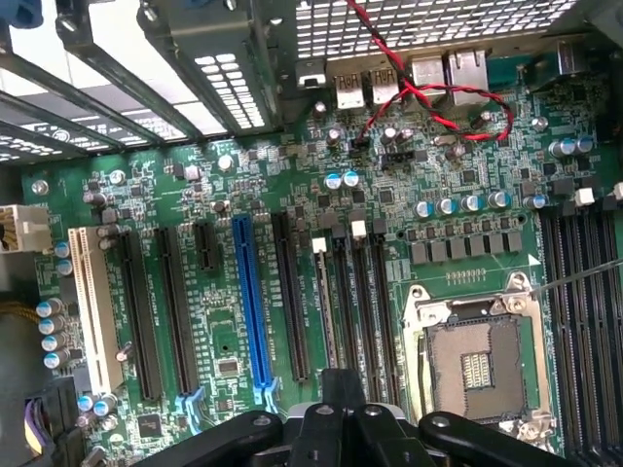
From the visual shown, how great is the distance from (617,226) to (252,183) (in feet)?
0.662

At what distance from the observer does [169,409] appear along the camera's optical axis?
21.1 cm

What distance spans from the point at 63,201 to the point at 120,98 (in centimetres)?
10.0

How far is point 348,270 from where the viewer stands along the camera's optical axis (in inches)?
8.18

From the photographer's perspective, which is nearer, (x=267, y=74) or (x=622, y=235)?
(x=267, y=74)

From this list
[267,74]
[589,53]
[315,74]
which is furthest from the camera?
[589,53]

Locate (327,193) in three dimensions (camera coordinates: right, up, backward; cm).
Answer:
(0.9, 2.4, -20.8)

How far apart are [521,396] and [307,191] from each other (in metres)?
0.164

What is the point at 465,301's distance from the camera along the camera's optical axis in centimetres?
20.2

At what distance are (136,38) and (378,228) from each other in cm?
12.8

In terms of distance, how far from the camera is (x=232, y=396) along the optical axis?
0.211m

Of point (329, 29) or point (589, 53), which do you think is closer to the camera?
point (329, 29)

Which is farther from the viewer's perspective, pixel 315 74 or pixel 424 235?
pixel 424 235

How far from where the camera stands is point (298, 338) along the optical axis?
0.201 metres

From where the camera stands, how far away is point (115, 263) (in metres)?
0.208

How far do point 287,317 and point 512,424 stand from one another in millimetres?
139

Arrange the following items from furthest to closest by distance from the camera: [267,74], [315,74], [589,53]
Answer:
1. [589,53]
2. [315,74]
3. [267,74]

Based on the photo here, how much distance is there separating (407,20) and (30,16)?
0.122 meters

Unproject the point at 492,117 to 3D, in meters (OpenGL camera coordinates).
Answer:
(0.099, 0.066, -0.207)

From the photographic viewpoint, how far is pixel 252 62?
119 mm

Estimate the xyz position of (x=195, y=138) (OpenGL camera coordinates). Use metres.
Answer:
(-0.061, 0.052, -0.201)

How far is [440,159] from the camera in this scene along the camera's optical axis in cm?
20.7

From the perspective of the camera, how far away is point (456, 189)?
0.683 ft
